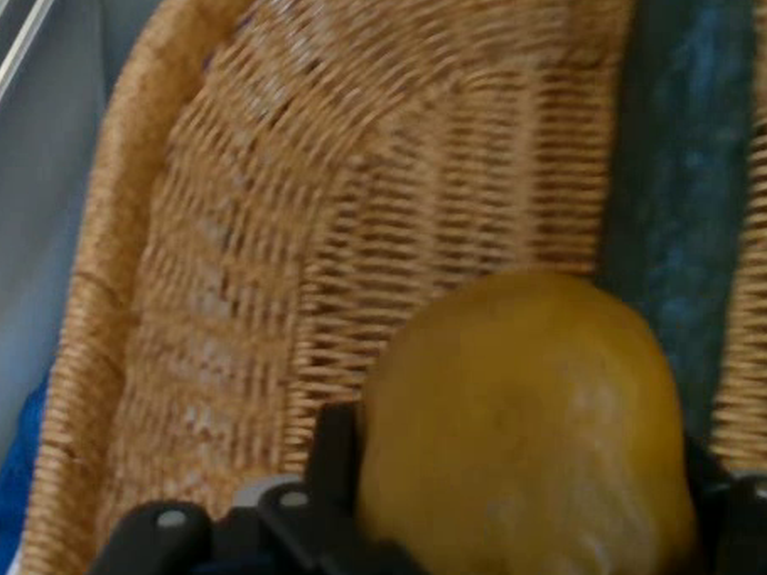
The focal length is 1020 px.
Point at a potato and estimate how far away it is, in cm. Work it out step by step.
Position in the image: (526, 435)
Endpoints: (359, 440), (683, 440)
Apparent span = 683 - 359 = 324 px
Real span ≈ 4.8 cm
Distance = focal length · real span / apparent span = 1020 · 4.8 / 324 = 15.1 cm
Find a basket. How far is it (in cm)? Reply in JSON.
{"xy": [267, 208], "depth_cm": 32.8}
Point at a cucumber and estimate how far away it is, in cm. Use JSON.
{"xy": [678, 123], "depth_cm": 25.7}
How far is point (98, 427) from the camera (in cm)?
26.2
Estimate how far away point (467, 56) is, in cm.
35.0
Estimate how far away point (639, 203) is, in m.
0.257
